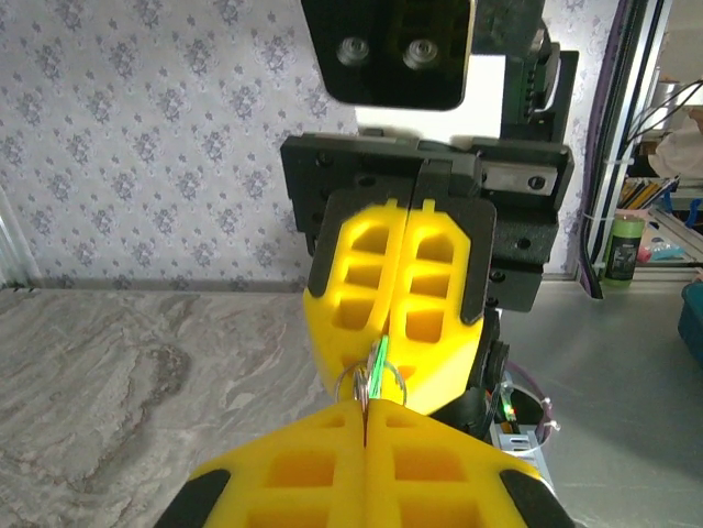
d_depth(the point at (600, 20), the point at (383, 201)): 43.1 centimeters.
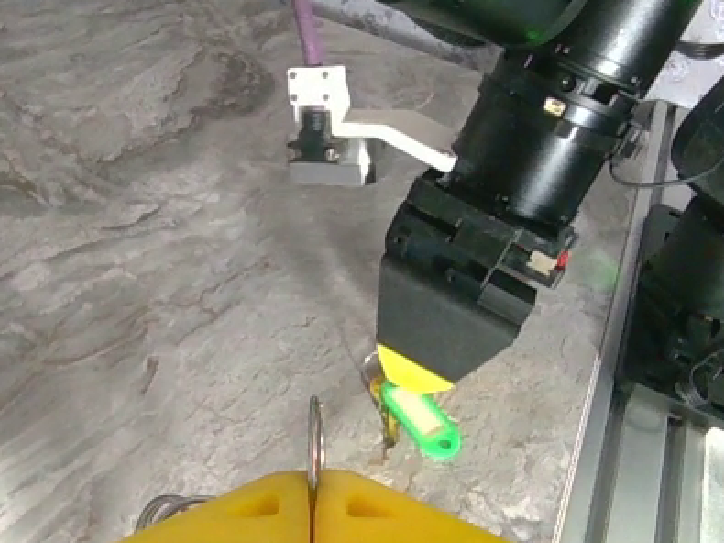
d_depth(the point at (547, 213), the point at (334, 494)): 18.5 centimeters.
